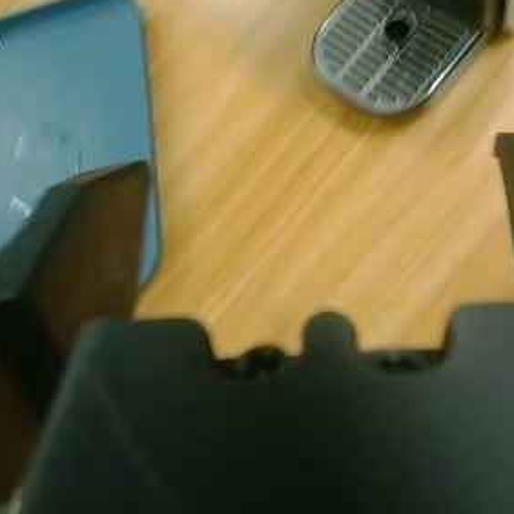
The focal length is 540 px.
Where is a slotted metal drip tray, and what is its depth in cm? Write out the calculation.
Position in the image: (389, 48)
Edges: (350, 101), (424, 2)
Size in pixels = √((424 - 350)² + (101 - 2)²) = 124 px
Physical size ≈ 7.4 cm
Depth = focal length · physical size / size in pixels = 540 · 7.4 / 124 = 32.2 cm
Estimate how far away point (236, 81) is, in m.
0.367
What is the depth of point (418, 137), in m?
0.325
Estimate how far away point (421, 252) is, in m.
0.307
